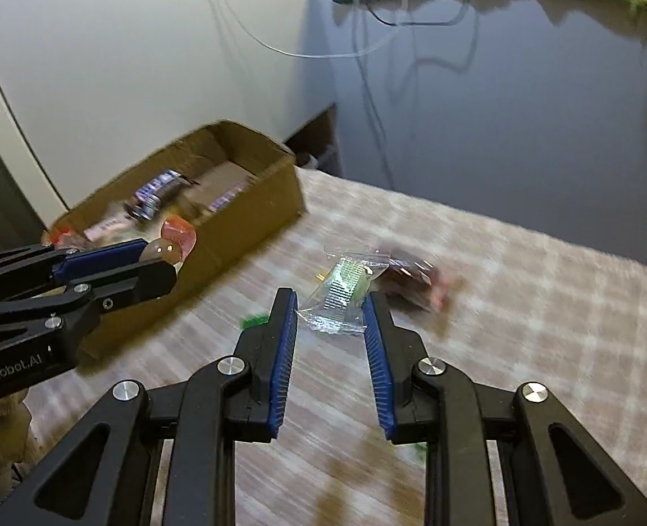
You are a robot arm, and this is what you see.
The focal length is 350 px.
From the camera, how far is point (156, 67)? Measure in centimeters. Just the number.
Answer:
40.6
From the camera, how far is the green candy at (343, 290)? Measure in centimeters. Just the number.
Answer:
13.3
From the camera, how far is point (207, 180)? Measure in centimeters. Just the number.
Answer:
39.5
From the camera, how far is the box at (256, 217)? Measure in centimeters. Just the number.
Answer:
29.3
